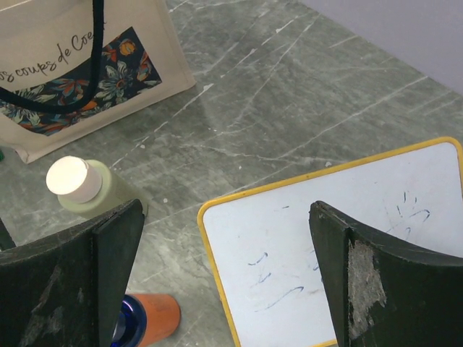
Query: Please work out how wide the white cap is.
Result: 2.3 inches
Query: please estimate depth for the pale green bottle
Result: 12.6 inches
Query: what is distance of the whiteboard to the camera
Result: 12.3 inches
